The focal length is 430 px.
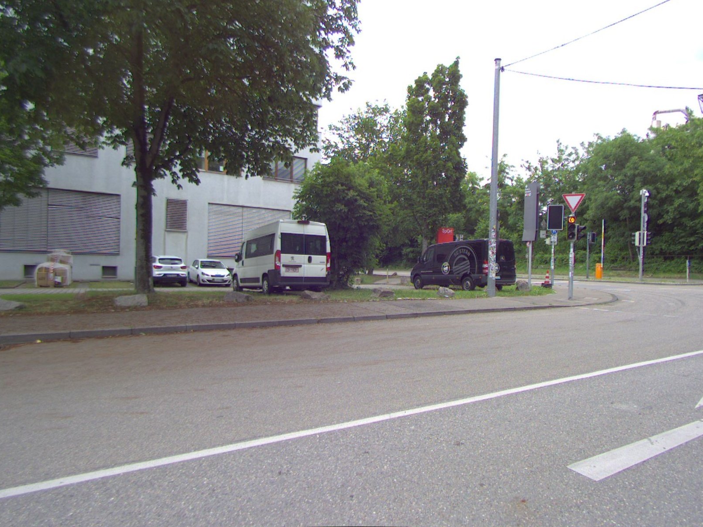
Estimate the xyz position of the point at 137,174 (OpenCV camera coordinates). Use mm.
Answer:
(-5970, -2378, 12189)

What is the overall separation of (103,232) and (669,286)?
31.6 meters

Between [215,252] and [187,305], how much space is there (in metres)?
18.6

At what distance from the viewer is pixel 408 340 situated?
8.11m

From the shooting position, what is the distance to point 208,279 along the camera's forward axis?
2405cm

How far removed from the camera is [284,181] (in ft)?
102

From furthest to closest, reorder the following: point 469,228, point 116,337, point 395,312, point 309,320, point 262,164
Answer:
point 469,228 → point 262,164 → point 395,312 → point 309,320 → point 116,337

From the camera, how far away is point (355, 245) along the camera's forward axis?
18.2 metres

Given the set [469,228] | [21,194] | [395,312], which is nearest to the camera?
[395,312]

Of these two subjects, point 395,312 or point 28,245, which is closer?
point 395,312

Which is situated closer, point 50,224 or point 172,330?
point 172,330

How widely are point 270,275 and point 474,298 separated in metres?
6.97

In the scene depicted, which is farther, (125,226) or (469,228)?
(469,228)

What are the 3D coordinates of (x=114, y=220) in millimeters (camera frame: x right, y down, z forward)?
(-13960, -2422, 25854)

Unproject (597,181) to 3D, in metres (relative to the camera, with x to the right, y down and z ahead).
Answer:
(22.02, -7.10, 38.38)

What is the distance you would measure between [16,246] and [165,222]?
752 centimetres

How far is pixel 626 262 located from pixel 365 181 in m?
33.3

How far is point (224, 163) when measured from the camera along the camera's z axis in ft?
49.5

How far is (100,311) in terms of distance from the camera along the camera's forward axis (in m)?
10.0

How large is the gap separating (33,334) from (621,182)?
43.1m

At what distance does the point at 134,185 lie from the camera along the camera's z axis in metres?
12.2

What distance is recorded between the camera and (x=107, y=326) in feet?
27.2

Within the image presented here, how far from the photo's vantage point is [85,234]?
2508 cm
